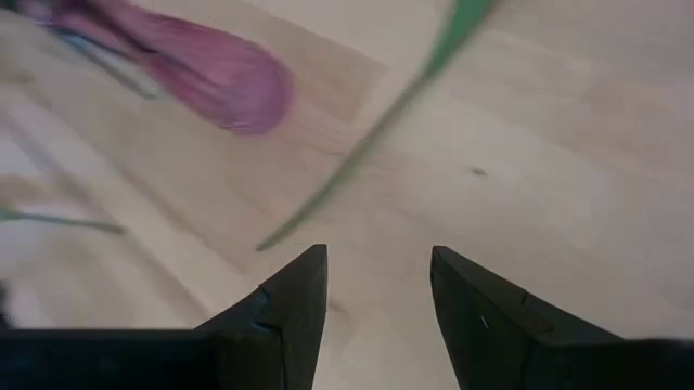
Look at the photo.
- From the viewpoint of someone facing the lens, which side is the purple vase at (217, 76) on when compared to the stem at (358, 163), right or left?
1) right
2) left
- 1)
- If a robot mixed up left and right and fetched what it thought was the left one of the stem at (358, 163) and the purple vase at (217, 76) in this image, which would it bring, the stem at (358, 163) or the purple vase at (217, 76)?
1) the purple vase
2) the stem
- 2)
